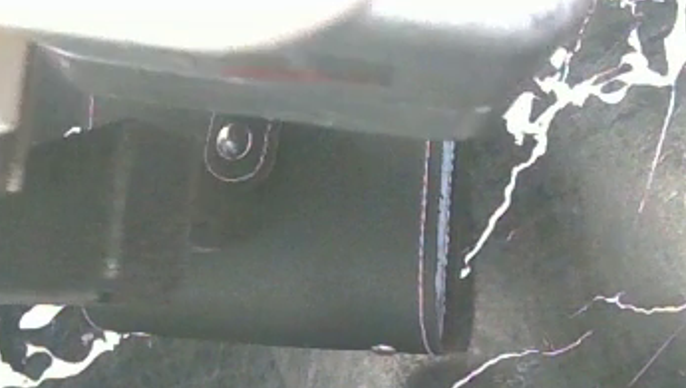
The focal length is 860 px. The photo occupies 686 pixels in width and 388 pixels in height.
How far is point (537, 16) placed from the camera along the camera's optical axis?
5.3 centimetres

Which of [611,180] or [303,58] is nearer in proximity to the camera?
[303,58]

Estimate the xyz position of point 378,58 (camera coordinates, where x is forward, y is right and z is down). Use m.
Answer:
(0.057, 0.002, -0.009)

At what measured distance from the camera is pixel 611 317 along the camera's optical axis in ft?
0.678

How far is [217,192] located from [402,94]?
189 mm

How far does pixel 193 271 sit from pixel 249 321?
0.074ft

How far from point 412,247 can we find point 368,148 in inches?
1.16

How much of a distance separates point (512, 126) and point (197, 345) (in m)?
0.107

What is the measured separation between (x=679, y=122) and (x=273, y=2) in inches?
6.97

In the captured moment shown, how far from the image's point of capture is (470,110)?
0.213 ft

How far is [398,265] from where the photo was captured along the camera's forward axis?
0.228 m

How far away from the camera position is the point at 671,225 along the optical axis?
20.5 cm

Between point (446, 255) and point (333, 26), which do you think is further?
point (446, 255)

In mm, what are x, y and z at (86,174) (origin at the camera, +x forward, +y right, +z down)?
(105, -30, -2)

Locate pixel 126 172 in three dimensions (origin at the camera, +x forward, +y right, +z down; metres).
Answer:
(0.101, -0.025, -0.002)

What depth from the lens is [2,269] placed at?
0.117 m

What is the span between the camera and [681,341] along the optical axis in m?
0.200

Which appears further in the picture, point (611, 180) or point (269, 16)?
point (611, 180)

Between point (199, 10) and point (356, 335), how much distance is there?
0.599 ft

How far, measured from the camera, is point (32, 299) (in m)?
0.112

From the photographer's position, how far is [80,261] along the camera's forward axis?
104 millimetres
